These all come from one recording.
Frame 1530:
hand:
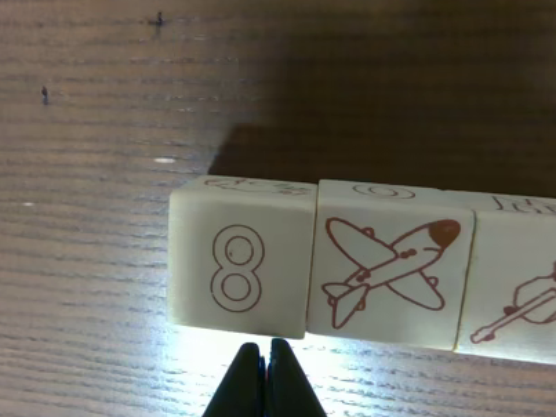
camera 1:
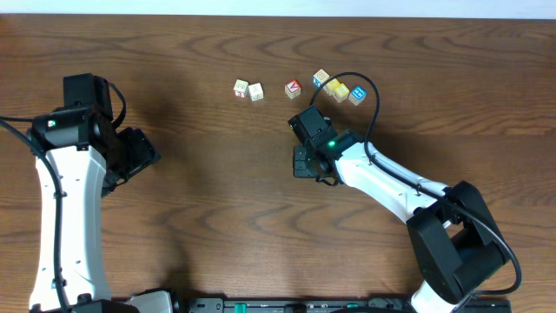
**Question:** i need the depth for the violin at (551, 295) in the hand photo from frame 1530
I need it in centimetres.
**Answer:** 8.7 cm.

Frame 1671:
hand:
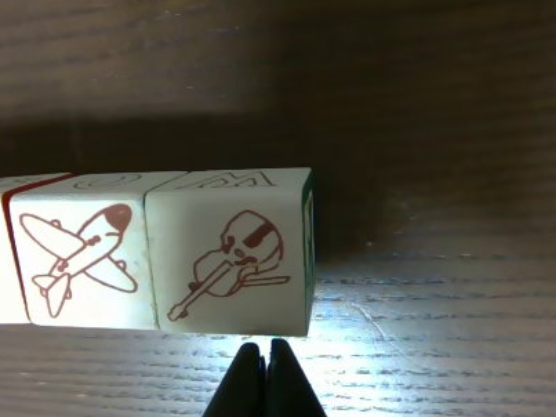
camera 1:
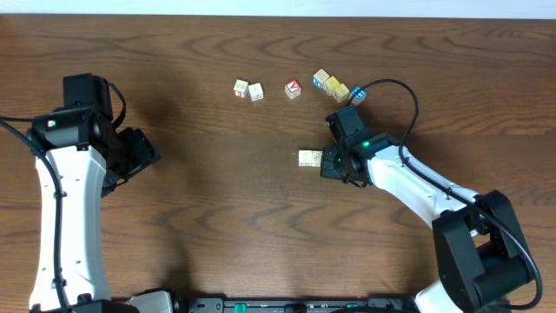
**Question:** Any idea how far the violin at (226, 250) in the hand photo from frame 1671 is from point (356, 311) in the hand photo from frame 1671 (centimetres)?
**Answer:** 4.7 cm.

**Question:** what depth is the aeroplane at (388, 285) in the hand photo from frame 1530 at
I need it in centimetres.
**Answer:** 9.0 cm.

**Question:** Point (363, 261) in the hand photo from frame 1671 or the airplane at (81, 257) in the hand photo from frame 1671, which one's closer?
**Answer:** The airplane at (81, 257) in the hand photo from frame 1671.

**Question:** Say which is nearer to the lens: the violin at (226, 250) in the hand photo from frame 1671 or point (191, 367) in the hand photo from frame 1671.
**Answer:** The violin at (226, 250) in the hand photo from frame 1671.

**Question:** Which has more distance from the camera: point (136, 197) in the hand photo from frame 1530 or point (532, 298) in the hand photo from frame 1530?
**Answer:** Point (136, 197) in the hand photo from frame 1530.

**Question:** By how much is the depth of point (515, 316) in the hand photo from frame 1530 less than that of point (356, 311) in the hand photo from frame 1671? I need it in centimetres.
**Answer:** 2.7 cm.

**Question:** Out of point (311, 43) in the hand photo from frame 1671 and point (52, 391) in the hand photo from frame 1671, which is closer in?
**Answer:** Point (311, 43) in the hand photo from frame 1671.

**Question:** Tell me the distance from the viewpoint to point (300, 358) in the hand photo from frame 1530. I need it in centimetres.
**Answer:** 12.8 cm.

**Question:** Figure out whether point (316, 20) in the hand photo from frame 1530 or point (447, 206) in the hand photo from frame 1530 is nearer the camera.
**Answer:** Point (447, 206) in the hand photo from frame 1530.

